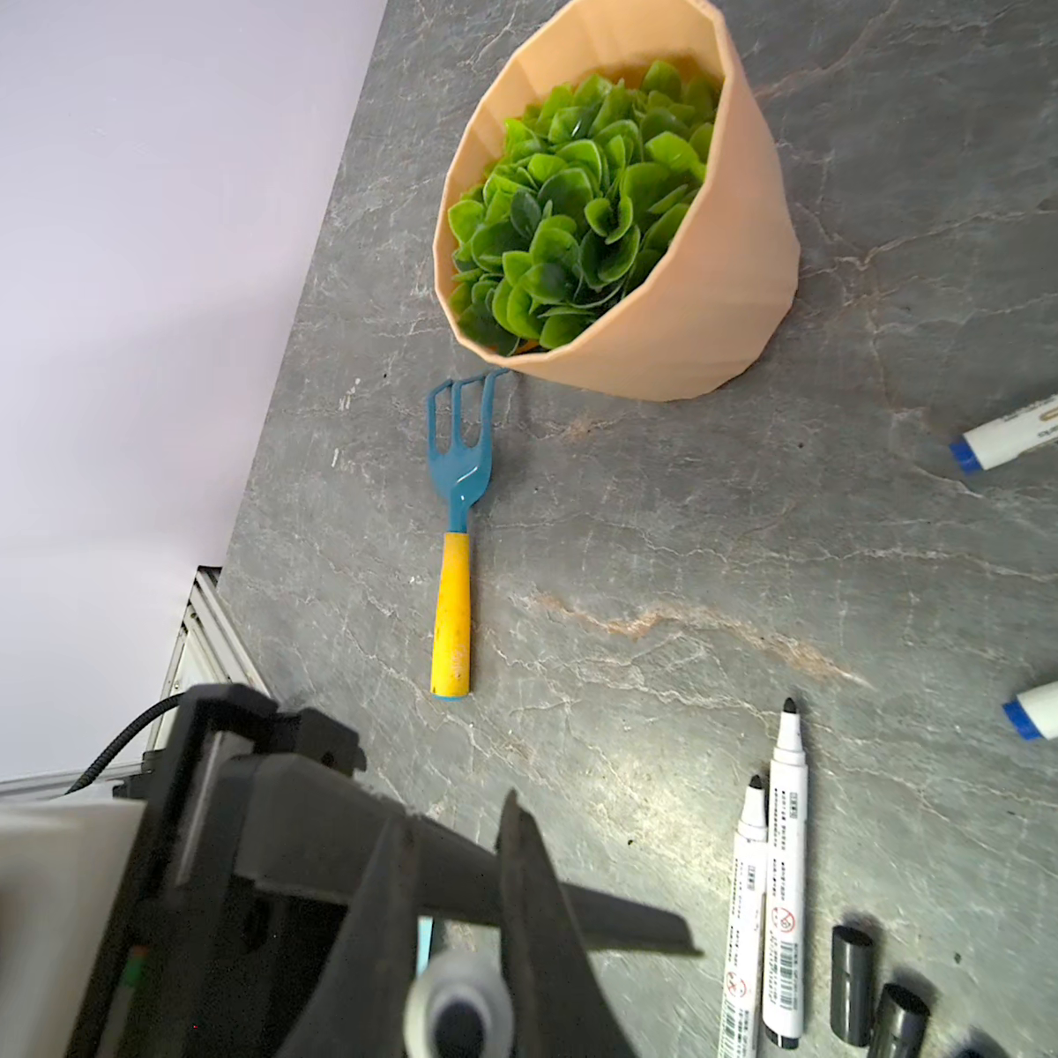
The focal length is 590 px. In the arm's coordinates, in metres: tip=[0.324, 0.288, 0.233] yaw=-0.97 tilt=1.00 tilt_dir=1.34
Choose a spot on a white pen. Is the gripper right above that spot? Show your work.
White pen: at (458, 1012)
Going straight down, the gripper lands at: (834, 717)
Gap right in the image ≈ 0.025 m (as if seen from straight overhead; perspective puts the point's pixel left of the landing spot)
Gap up in the image ≈ -0.005 m
Image right, in the arm's axes = (cos(yaw), sin(yaw)) = (cos(-0.97), sin(-0.97)) = (0.565, -0.825)
Image up, in the arm's axes = (-sin(yaw), cos(yaw)) = (0.825, 0.565)
Move = gap right × image right + gap up × image up = 0.025 × (0.565, -0.825) + (-0.005) × (0.825, 0.565) = (0.010, -0.023) m
Goal = tip + move = (0.324, 0.288) + (0.010, -0.023) = (0.334, 0.265) m
Distance to move = √(0.010² + (-0.023)²) = 0.025 m
Lined up (within 0.02 m)? 0.025 ≥ 0.02, so no
